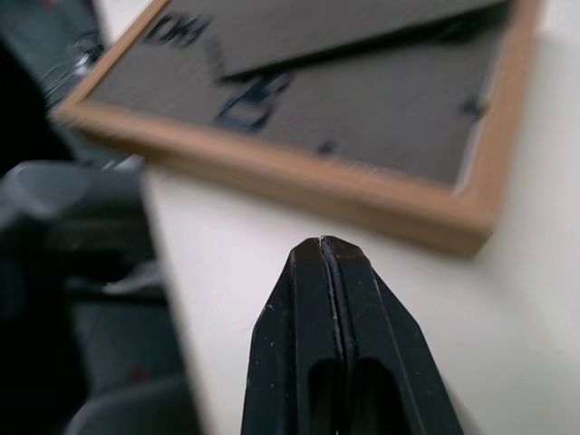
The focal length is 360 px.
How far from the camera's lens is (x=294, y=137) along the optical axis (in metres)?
0.148

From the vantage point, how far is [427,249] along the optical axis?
5.12 inches

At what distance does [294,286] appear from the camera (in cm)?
6.9

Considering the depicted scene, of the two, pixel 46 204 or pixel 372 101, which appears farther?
pixel 46 204

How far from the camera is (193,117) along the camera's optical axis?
0.548 ft

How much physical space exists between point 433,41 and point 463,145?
57 millimetres

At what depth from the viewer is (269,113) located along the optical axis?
157 millimetres

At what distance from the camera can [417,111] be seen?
0.464 ft

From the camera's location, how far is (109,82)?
0.198 meters

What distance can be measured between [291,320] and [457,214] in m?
0.079

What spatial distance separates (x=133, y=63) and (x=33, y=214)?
0.194 meters

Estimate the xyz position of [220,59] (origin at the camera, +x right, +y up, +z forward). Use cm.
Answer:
(-3.3, 8.1, 18.3)

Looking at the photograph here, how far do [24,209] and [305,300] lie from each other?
0.336 metres

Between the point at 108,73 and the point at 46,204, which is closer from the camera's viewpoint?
the point at 108,73

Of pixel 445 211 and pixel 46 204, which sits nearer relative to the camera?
pixel 445 211

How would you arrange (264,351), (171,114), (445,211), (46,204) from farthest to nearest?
(46,204)
(171,114)
(445,211)
(264,351)

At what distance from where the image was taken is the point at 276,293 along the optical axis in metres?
0.073

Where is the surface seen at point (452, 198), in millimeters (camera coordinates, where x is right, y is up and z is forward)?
(56, 6, 120)

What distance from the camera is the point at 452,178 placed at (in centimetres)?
12.4

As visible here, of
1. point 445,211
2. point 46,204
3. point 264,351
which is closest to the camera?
point 264,351

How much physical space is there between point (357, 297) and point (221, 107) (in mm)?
127

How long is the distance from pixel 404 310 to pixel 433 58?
0.127m

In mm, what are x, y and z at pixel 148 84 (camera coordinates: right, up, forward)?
(-73, 70, 189)
